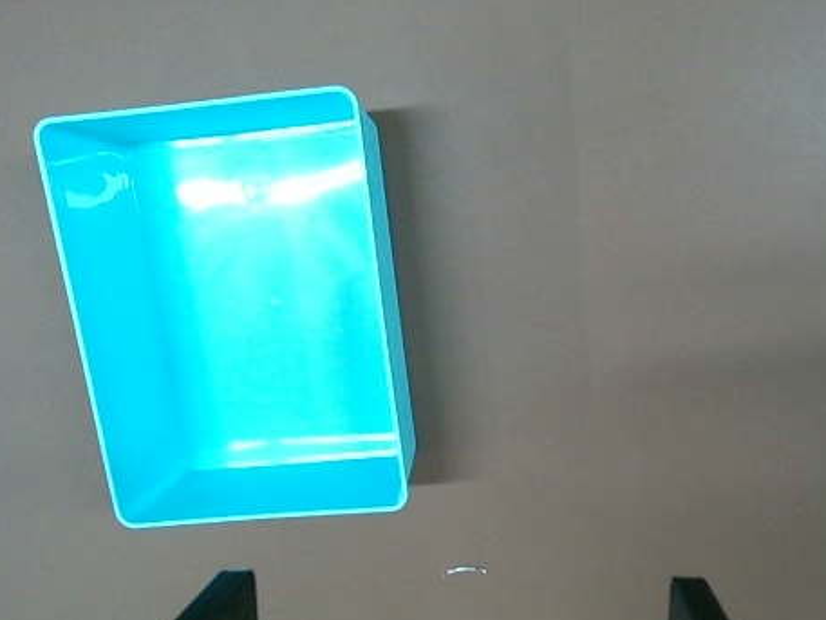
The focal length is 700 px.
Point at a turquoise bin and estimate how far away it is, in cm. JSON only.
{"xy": [223, 230], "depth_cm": 61.6}
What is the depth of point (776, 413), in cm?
63.0
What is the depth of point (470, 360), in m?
0.630
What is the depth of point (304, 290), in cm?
62.4
